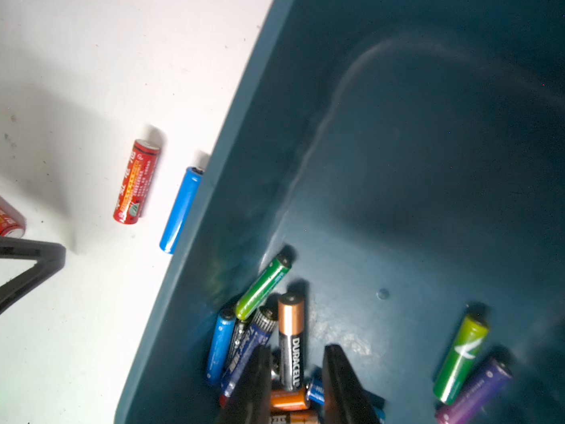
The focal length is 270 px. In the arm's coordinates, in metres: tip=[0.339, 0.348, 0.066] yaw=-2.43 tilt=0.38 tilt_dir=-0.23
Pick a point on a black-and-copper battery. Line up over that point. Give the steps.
Black-and-copper battery: at (291, 300)
Spot straight below the gripper: (315, 288)
Error right in the image ≈ -0.012 m
Error up in the image ≈ -0.004 m
Image right, in the arm's axes = (cos(yaw), sin(yaw)) = (cos(-2.43), sin(-2.43)) = (-0.757, -0.653)
Image up, in the arm's axes = (-sin(yaw), cos(yaw)) = (0.653, -0.757)
Move = error right * image right + error up * image up = -0.012 * (-0.757, -0.653) + (-0.004) * (0.653, -0.757) = (0.006, 0.011) m
Target = tip + move = (0.339, 0.348) + (0.006, 0.011) = (0.345, 0.359) m
Length of the move = sqrt(0.006^2 + 0.011^2) = 0.013 m
Already lined up (within 0.02 m)? 0.013 < 0.02, so yes
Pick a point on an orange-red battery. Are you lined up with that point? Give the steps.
Orange-red battery: at (144, 154)
Spot straight below the gripper: (315, 288)
Error right in the image ≈ -0.099 m
Error up in the image ≈ 0.068 m
Image right, in the arm's axes = (cos(yaw), sin(yaw)) = (cos(-2.43), sin(-2.43)) = (-0.757, -0.653)
Image up, in the arm's axes = (-sin(yaw), cos(yaw)) = (0.653, -0.757)
Move = error right * image right + error up * image up = -0.099 * (-0.757, -0.653) + 0.068 * (0.653, -0.757) = (0.119, 0.013) m
Target = tip + move = (0.339, 0.348) + (0.119, 0.013) = (0.458, 0.361) m
Length of the move = sqrt(0.119^2 + 0.013^2) = 0.120 m
Lined up (within 0.02 m)? 0.120 >= 0.02, so no
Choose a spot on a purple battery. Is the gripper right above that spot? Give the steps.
Purple battery: at (481, 388)
Spot straight below the gripper: (315, 288)
Error right in the image ≈ 0.083 m
Error up in the image ≈ -0.037 m
Image right, in the arm's axes = (cos(yaw), sin(yaw)) = (cos(-2.43), sin(-2.43)) = (-0.757, -0.653)
Image up, in the arm's axes = (-sin(yaw), cos(yaw)) = (0.653, -0.757)
Move = error right * image right + error up * image up = 0.083 * (-0.757, -0.653) + (-0.037) * (0.653, -0.757) = (-0.087, -0.026) m
Target = tip + move = (0.339, 0.348) + (-0.087, -0.026) = (0.252, 0.322) m
Length of the move = sqrt((-0.087)^2 + (-0.026)^2) = 0.091 m
Lined up (within 0.02 m)? 0.091 >= 0.02, so no
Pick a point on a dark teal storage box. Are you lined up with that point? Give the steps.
Dark teal storage box: at (446, 144)
Spot straight below the gripper: (315, 288)
Error right in the image ≈ 0.059 m
Error up in the image ≈ 0.072 m
Image right, in the arm's axes = (cos(yaw), sin(yaw)) = (cos(-2.43), sin(-2.43)) = (-0.757, -0.653)
Image up, in the arm's axes = (-sin(yaw), cos(yaw)) = (0.653, -0.757)
Move = error right * image right + error up * image up = 0.059 * (-0.757, -0.653) + 0.072 * (0.653, -0.757) = (0.002, -0.093) m
Target = tip + move = (0.339, 0.348) + (0.002, -0.093) = (0.341, 0.255) m
Length of the move = sqrt(0.002^2 + (-0.093)^2) = 0.093 m
Lined up (within 0.02 m)? 0.093 >= 0.02, so no
